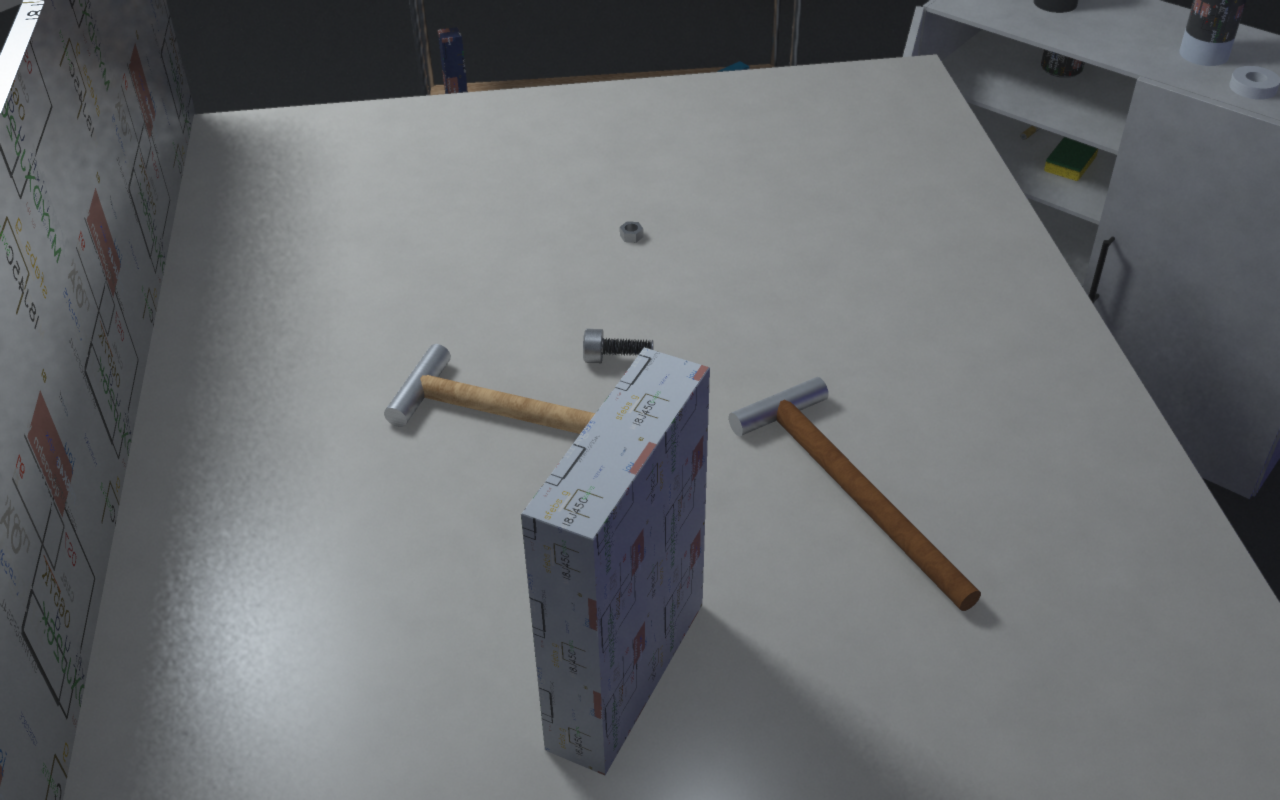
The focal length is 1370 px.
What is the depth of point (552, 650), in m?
1.05
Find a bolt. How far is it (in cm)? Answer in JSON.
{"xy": [609, 346], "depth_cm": 150.6}
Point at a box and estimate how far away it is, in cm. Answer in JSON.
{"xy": [618, 556], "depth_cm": 99.8}
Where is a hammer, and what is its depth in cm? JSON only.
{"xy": [854, 482], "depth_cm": 134.9}
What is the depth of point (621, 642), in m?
1.07
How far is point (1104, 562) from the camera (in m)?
1.30
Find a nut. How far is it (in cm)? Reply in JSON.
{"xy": [631, 232], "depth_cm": 168.4}
